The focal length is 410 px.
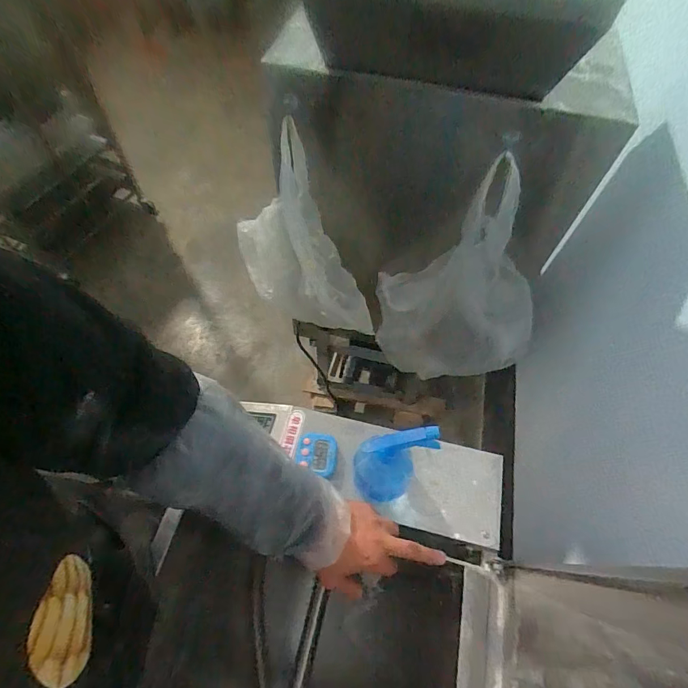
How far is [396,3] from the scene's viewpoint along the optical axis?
39.1 centimetres

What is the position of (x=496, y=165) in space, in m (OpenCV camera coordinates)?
(0.256, -0.299, 0.685)

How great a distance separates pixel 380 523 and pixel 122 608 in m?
0.304

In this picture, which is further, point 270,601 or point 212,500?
point 270,601

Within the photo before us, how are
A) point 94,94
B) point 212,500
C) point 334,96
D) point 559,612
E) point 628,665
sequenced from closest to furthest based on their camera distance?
1. point 212,500
2. point 628,665
3. point 559,612
4. point 334,96
5. point 94,94

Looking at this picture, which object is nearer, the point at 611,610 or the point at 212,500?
the point at 212,500

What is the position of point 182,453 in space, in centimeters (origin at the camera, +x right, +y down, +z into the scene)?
(-13.4, 9.0, 33.8)

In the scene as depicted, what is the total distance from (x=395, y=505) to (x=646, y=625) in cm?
30.1

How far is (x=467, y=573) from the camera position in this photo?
0.552 m

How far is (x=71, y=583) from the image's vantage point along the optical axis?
293mm

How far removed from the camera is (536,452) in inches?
39.75

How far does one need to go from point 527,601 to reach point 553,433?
1.758ft

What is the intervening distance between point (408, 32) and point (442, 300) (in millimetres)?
537

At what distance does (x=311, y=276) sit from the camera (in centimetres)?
89.6

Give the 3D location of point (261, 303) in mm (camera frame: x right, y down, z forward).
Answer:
(-377, -186, 1872)

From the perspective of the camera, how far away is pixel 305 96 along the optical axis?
0.751m

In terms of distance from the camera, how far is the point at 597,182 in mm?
698

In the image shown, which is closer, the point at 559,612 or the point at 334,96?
the point at 559,612

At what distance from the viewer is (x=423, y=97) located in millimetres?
632

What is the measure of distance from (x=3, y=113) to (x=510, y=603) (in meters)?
2.332

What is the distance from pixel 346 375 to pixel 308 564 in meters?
1.071

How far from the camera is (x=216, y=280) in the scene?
1.965 metres

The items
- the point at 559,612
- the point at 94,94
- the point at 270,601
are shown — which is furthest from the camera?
the point at 94,94
